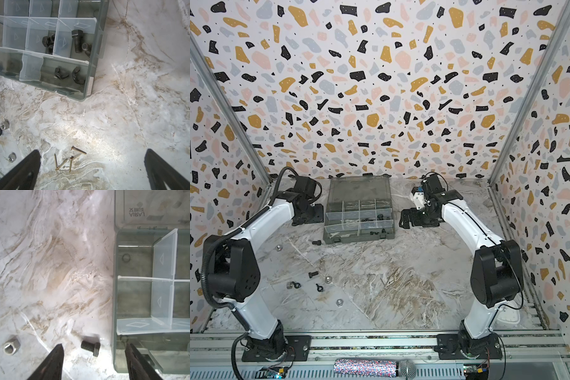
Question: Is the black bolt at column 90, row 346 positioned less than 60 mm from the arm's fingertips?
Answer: No.

